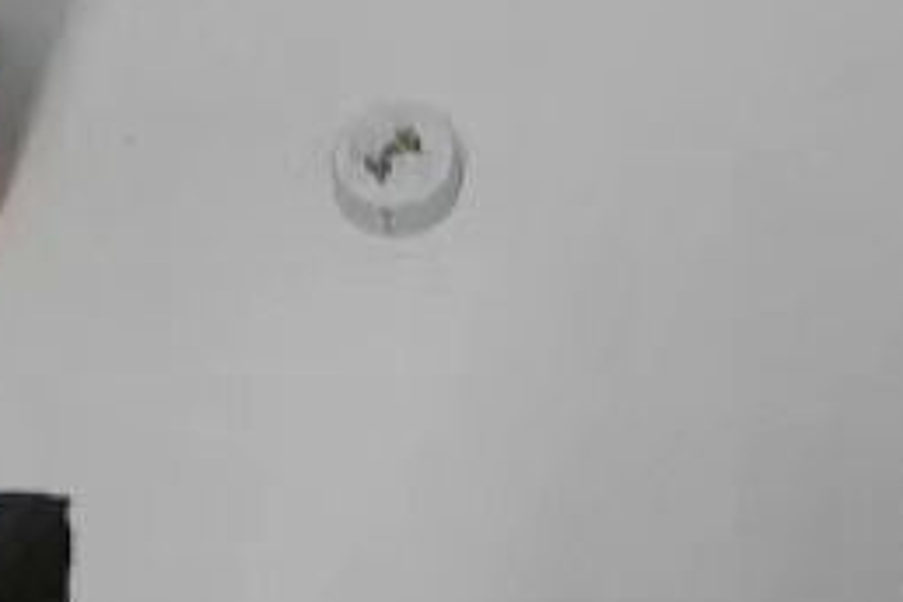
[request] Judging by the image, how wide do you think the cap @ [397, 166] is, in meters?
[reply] Best guess: 0.031 m.
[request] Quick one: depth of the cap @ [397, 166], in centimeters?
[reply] I'd say 39.5 cm.
